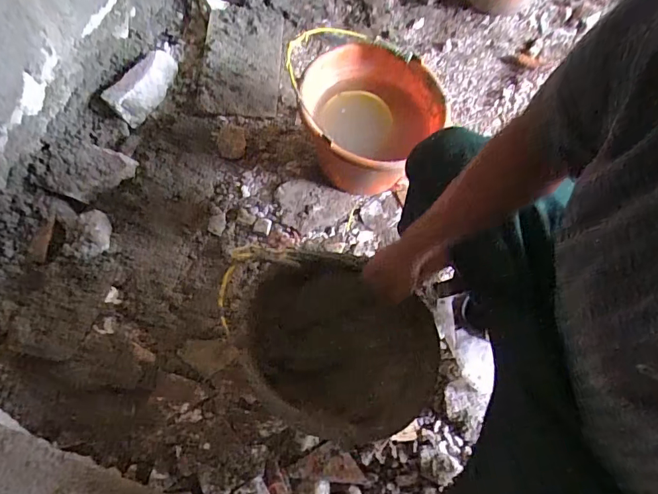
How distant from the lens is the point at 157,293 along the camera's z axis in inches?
34.80

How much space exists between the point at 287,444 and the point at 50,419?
42.5 cm

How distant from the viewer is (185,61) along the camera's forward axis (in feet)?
3.69

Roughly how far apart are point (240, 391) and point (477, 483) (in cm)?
45.8

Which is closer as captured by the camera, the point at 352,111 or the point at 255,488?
the point at 255,488

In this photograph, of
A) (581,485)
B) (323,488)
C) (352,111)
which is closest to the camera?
(581,485)

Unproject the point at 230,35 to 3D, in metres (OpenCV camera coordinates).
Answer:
(-0.241, -0.519, 1.107)

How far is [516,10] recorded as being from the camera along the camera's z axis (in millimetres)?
1122

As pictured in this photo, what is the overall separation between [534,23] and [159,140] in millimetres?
976

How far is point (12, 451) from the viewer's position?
2.268 feet

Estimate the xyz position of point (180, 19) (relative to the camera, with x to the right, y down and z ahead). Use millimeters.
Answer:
(-395, -605, 1199)

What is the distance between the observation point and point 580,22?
1124 millimetres

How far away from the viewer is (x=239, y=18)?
1131 mm

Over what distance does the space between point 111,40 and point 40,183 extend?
0.40 m

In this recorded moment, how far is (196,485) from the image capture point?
738 mm

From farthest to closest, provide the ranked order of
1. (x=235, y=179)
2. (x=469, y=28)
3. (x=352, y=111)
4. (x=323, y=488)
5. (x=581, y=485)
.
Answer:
(x=469, y=28)
(x=235, y=179)
(x=352, y=111)
(x=323, y=488)
(x=581, y=485)

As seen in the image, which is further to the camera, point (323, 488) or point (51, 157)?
point (51, 157)

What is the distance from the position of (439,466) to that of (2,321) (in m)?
0.85

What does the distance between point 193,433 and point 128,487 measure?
0.13 metres

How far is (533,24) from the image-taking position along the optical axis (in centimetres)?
115.1

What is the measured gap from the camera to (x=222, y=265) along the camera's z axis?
90.4 cm

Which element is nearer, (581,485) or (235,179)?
(581,485)

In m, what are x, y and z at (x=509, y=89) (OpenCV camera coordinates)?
(0.422, -0.370, 1.055)
